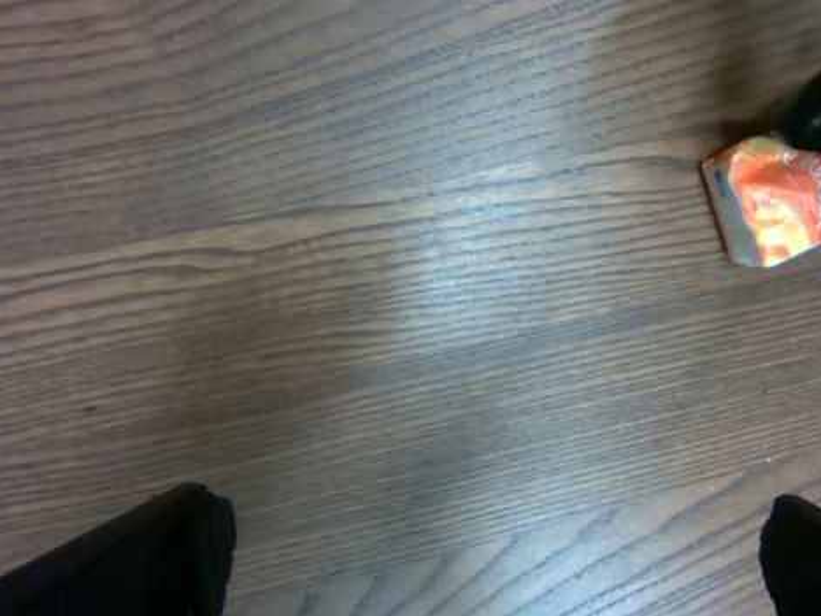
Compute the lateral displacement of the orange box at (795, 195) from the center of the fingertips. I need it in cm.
right 12.9 centimeters
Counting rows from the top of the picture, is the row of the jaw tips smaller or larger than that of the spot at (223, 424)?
larger
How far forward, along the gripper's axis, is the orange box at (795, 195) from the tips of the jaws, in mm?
169 millimeters
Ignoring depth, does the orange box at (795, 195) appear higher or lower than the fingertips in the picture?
higher
